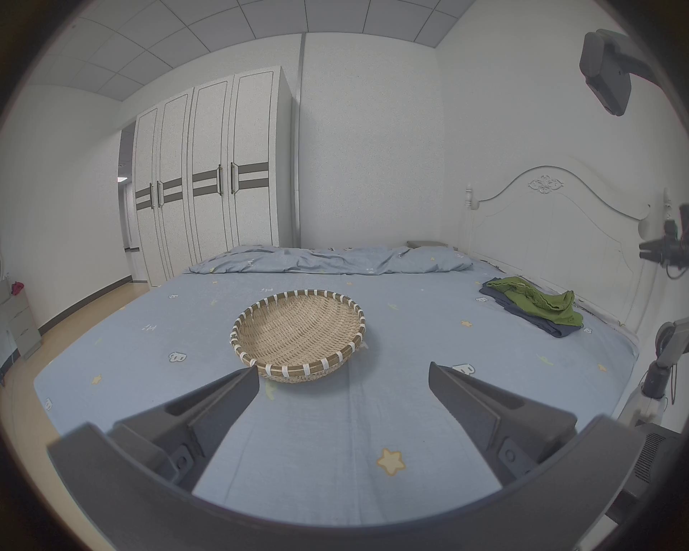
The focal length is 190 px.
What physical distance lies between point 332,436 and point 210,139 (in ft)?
6.059

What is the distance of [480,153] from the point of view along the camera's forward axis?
1092mm

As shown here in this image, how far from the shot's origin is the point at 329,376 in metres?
0.316

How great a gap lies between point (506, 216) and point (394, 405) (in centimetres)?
132.0

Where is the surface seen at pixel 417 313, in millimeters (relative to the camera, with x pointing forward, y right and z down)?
(532, 218, 113)

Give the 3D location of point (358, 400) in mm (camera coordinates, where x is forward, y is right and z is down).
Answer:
(270, 23, 203)

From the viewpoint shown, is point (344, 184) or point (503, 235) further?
point (344, 184)

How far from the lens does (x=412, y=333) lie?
44.4 cm

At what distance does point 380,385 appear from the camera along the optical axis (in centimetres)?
29.9

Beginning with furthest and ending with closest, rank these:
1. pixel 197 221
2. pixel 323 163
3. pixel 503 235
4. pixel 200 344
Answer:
pixel 323 163, pixel 197 221, pixel 503 235, pixel 200 344

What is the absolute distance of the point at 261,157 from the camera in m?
1.149

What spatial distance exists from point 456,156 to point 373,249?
1369 millimetres

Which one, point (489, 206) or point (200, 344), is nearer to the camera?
point (200, 344)

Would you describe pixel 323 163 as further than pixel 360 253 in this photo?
Yes

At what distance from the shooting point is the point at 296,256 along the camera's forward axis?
962 millimetres

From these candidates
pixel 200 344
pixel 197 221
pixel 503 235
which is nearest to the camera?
pixel 200 344

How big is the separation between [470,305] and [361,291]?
39.9 cm

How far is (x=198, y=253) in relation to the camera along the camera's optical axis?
1335mm

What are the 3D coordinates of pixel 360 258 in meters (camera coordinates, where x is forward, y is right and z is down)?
(0.942, 0.080, -0.089)

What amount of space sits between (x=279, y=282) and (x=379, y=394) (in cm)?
61.3

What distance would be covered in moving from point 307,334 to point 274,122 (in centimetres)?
147.2

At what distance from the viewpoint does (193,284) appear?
0.725 meters

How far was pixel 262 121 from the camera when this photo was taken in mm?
1054
